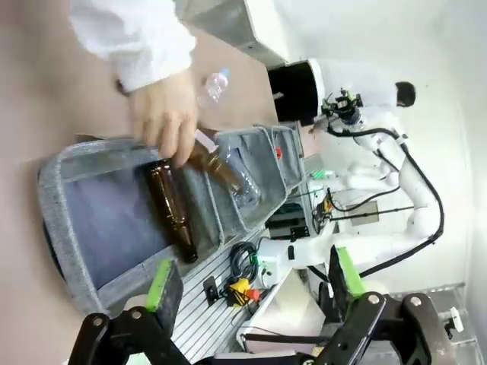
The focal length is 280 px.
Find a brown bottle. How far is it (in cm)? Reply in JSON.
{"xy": [160, 175], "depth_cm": 45.2}
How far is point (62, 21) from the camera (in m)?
0.313
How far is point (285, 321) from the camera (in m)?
1.070
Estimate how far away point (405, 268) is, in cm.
328.5
